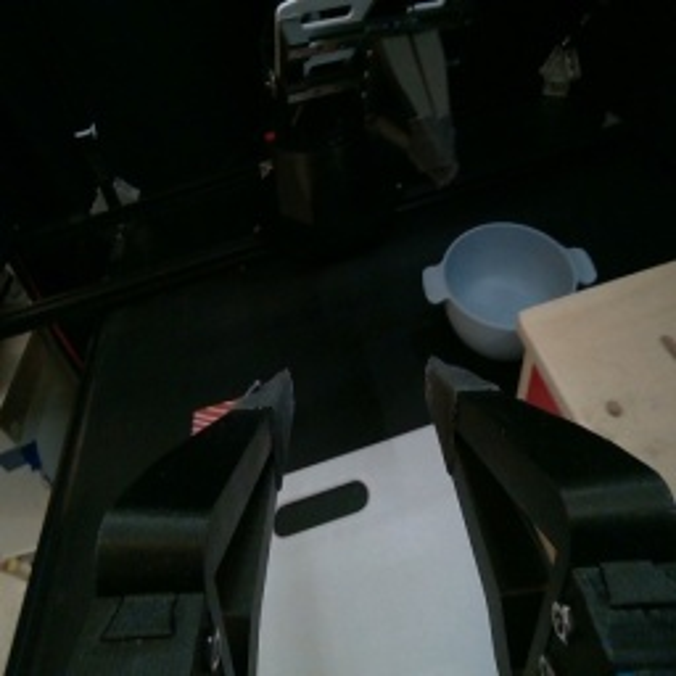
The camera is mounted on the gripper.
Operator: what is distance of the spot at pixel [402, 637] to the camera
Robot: roughly 10.2 inches
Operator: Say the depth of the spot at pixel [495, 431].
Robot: roughly 3.8 inches
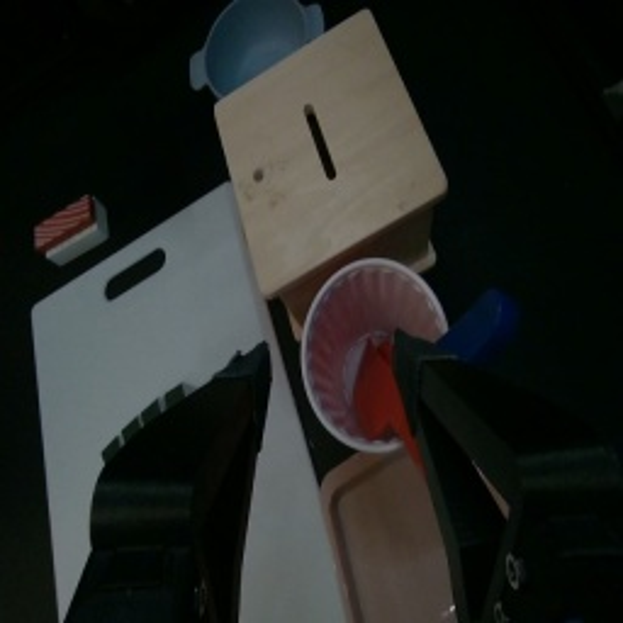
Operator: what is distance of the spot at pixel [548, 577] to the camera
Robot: roughly 2.5 inches
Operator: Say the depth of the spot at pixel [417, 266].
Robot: roughly 13.8 inches
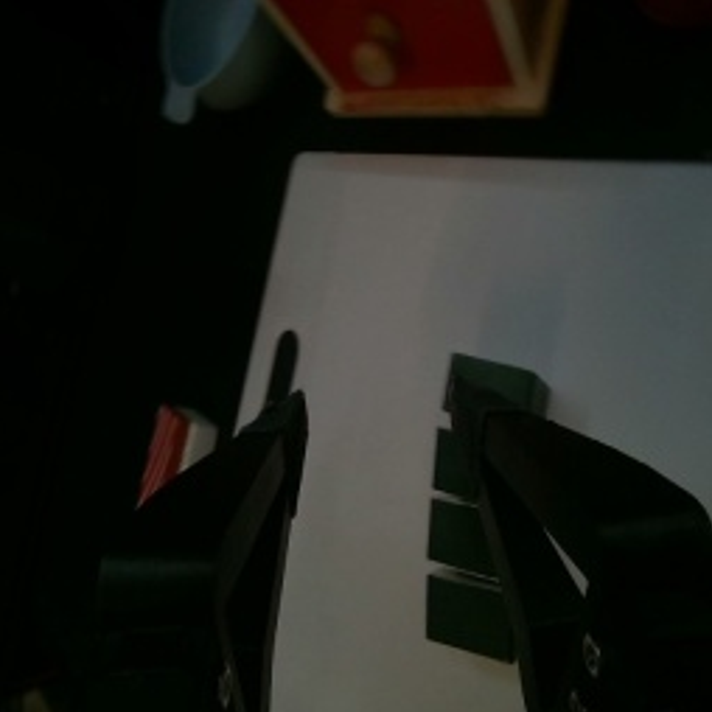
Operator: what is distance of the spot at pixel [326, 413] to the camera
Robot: roughly 9.8 inches
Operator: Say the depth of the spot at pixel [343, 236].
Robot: roughly 10.2 inches
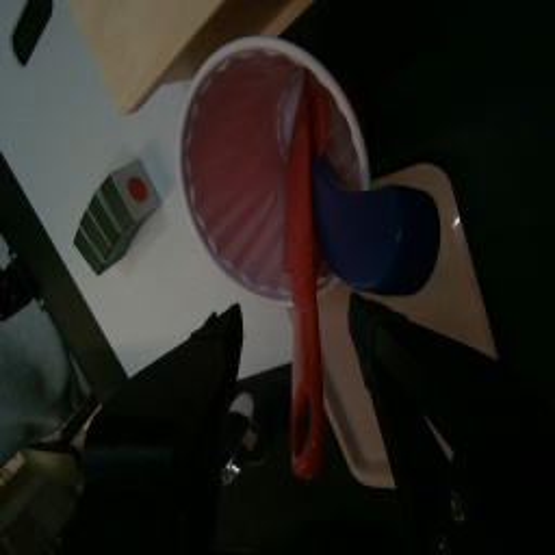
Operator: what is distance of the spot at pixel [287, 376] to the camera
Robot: roughly 12.8 inches
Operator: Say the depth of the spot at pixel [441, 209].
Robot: roughly 8.6 inches
